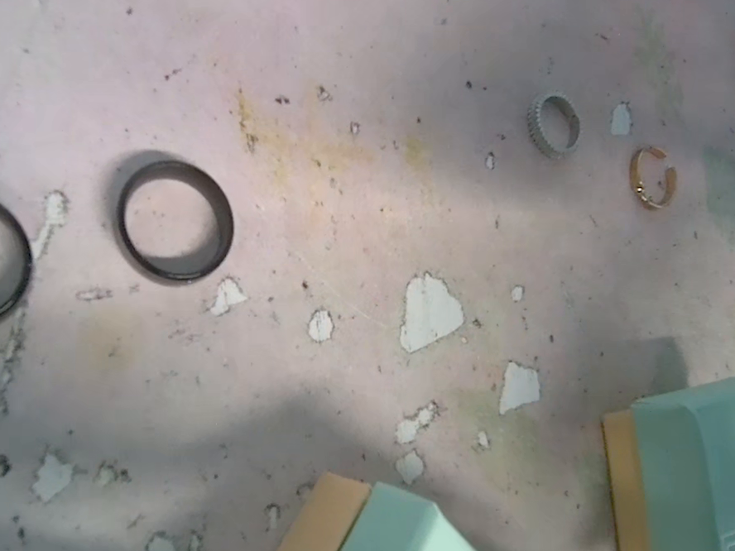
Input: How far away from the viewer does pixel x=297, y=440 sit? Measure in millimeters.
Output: 122 mm.
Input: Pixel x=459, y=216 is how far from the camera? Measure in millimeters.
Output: 154 mm.
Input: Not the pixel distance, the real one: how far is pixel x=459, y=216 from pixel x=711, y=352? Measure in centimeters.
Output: 11.3 cm.
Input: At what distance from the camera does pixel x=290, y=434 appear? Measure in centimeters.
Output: 12.1 cm.
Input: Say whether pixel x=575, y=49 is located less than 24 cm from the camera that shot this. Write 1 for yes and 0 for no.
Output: 1
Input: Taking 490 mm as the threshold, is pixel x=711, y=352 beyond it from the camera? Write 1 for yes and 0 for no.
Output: 0
